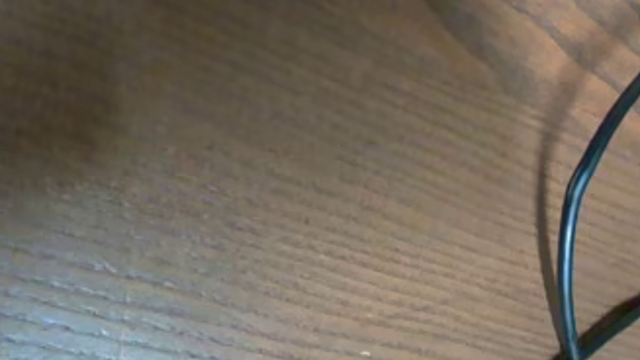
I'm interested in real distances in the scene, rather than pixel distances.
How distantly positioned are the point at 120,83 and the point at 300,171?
4.7cm

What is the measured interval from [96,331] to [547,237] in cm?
13.2

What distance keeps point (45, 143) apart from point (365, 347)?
9.5 cm

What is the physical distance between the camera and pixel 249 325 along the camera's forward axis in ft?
0.54

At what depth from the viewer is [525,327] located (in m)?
0.20

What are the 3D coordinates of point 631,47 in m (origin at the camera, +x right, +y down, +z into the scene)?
(0.103, -0.044, 0.201)

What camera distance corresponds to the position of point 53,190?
5.66 inches

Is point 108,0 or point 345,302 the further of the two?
point 345,302

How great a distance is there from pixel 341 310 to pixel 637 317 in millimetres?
115

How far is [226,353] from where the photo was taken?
6.38 inches

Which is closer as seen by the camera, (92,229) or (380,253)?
(92,229)

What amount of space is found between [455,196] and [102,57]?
0.10 metres

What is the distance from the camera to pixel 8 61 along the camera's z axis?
0.14m

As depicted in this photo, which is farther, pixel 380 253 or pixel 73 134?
pixel 380 253

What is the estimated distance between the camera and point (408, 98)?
0.566 ft

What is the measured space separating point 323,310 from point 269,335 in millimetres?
16

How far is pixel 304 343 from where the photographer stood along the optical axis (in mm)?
170

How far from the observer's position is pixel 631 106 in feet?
0.67

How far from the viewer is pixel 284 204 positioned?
0.16 m

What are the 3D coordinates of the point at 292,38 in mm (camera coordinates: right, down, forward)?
(-6, -35, 159)

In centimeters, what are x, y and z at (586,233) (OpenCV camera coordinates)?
(8.8, 1.8, 20.3)
